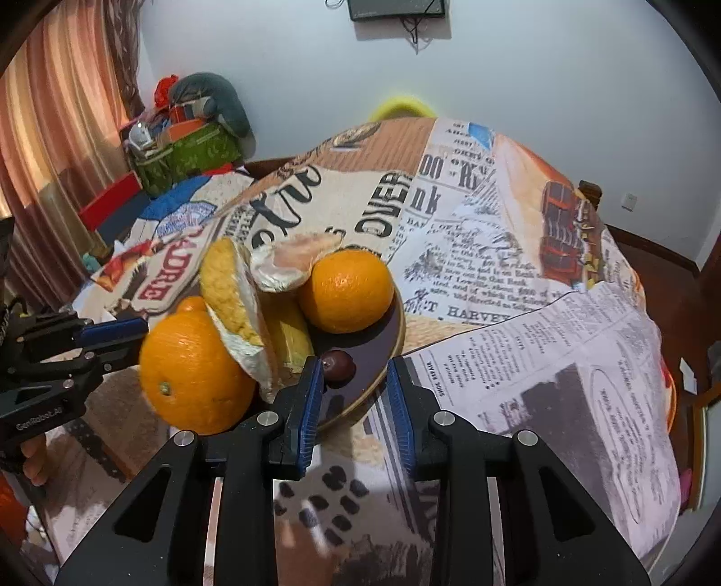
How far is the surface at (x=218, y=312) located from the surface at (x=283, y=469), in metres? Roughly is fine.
0.07 m

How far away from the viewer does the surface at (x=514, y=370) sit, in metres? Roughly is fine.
0.15 m

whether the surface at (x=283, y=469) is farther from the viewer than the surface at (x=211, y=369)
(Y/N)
N

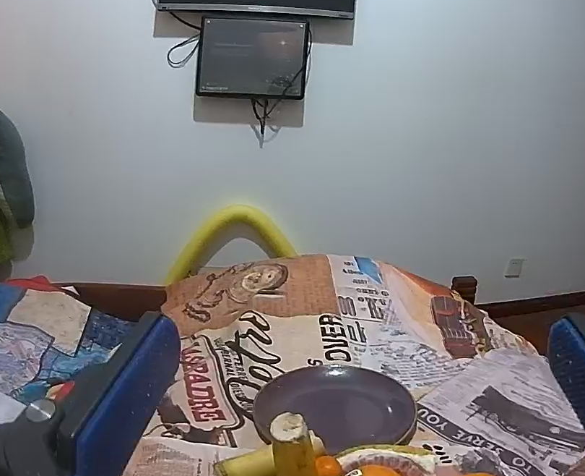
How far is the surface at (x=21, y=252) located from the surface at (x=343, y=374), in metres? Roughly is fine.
1.66 m

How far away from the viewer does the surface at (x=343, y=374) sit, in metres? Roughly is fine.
0.59 m

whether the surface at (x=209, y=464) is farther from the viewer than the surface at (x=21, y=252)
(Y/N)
N

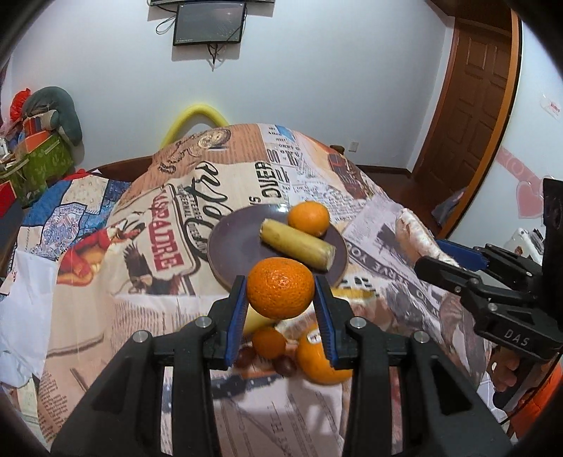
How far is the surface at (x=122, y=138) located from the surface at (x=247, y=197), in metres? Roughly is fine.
1.30 m

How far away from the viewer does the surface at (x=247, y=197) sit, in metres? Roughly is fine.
0.40 m

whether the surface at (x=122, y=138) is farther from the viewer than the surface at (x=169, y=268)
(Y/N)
Y

